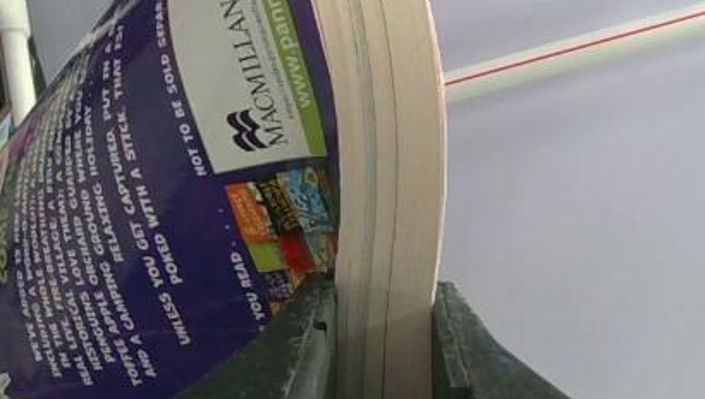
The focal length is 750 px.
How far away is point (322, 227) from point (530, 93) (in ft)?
2.08

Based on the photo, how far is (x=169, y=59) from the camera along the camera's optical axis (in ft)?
0.54

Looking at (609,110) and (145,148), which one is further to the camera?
(609,110)

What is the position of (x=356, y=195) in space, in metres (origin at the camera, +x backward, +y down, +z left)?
(-0.134, -0.001, -0.001)

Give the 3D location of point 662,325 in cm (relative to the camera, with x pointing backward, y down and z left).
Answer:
(-76.0, 13.2, -32.6)

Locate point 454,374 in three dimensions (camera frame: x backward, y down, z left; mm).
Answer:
(-91, 22, -13)

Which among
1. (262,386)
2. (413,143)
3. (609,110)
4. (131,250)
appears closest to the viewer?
(262,386)

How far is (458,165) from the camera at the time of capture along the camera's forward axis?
77.0 cm

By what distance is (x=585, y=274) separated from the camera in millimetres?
765

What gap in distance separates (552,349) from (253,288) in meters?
0.68

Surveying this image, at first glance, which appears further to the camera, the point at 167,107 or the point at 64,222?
the point at 64,222

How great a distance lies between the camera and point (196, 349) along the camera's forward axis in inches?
6.86

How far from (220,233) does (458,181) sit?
2.052 ft

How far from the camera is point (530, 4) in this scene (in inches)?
28.68

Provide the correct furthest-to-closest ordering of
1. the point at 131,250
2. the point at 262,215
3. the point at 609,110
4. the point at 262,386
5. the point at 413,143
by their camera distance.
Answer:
the point at 609,110, the point at 131,250, the point at 262,215, the point at 413,143, the point at 262,386

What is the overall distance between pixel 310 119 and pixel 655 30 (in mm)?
619

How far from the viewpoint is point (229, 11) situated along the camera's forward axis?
0.15m

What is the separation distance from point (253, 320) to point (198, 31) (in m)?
0.06

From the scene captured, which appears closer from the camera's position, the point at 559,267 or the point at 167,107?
the point at 167,107

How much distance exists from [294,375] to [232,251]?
0.245ft

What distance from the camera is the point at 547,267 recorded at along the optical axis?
771mm

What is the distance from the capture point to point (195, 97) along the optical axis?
0.16 metres

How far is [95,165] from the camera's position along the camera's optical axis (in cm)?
18.6
